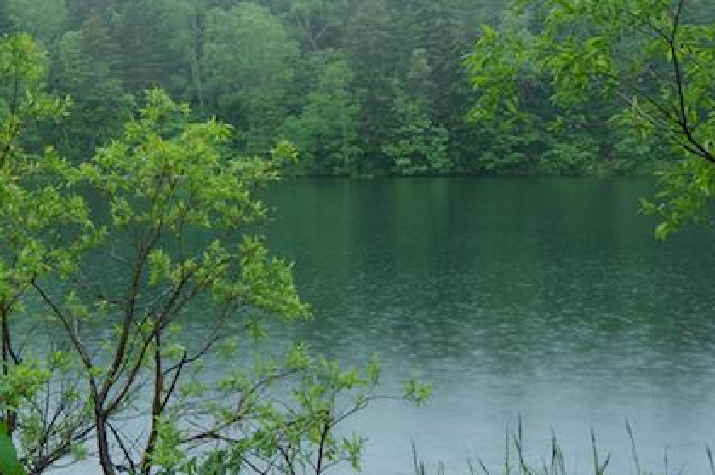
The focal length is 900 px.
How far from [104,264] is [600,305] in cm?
987

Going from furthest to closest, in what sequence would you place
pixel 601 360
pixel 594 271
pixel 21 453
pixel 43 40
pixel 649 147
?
pixel 43 40, pixel 649 147, pixel 594 271, pixel 601 360, pixel 21 453

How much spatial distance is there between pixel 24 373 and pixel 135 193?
1.34 meters

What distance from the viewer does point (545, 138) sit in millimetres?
43749

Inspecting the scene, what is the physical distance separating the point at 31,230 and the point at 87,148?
37.8 m

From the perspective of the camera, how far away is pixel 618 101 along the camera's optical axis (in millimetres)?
4664

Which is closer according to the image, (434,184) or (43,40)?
(434,184)

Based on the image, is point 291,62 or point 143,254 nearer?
point 143,254

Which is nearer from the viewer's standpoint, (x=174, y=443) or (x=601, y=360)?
(x=174, y=443)

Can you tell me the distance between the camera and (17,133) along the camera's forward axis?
5058mm

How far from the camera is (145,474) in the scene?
4.43 m

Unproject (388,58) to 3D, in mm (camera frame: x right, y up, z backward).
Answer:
(1580, 9236, -45634)

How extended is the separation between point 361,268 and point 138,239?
50.0 ft

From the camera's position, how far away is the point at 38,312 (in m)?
12.5

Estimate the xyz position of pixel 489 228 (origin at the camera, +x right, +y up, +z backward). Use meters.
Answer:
(3.79, 0.32, -26.56)

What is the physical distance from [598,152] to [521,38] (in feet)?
135

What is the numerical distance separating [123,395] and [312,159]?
135ft

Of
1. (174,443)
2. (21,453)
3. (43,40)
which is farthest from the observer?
(43,40)

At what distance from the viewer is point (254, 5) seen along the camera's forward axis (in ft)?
167

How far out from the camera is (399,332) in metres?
15.5

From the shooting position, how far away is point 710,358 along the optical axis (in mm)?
14431

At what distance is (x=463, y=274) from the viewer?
20232 millimetres

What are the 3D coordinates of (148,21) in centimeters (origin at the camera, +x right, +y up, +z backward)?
(-1227, 1271, -5106)
